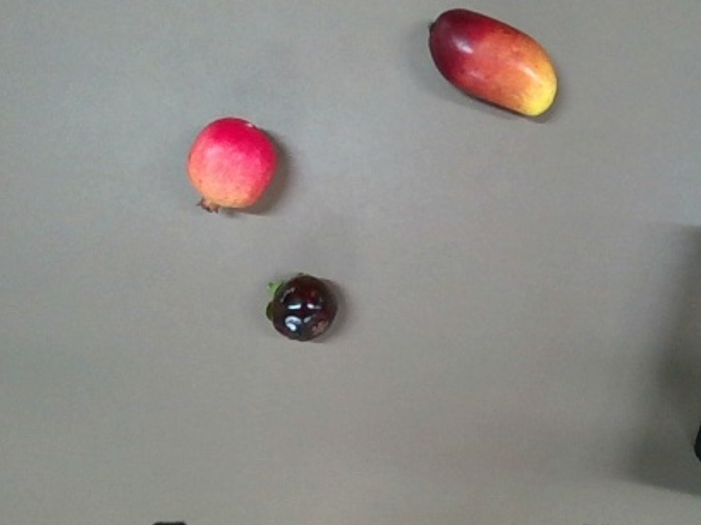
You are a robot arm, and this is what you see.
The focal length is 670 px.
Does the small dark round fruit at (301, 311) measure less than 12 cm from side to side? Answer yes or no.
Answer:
yes
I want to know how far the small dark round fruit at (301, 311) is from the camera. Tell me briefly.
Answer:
The distance between the lens and the small dark round fruit at (301, 311) is 59.2 cm.
